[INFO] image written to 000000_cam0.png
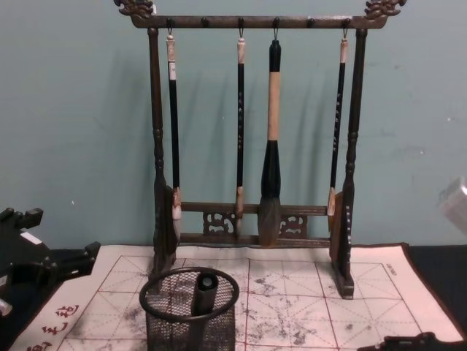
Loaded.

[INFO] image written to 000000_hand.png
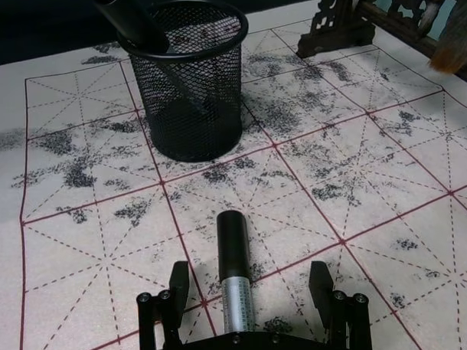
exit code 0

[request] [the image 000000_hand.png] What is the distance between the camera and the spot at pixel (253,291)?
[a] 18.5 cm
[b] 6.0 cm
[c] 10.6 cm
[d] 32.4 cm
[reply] a
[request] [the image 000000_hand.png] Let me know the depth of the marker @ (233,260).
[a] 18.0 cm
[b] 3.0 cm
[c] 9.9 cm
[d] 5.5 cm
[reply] a
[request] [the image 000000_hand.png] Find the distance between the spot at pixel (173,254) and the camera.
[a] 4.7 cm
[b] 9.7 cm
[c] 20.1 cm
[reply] c
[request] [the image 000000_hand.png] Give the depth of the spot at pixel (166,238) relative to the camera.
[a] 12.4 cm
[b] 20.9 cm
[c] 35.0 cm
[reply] b
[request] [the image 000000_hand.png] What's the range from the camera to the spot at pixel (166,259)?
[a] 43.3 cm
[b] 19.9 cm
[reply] b
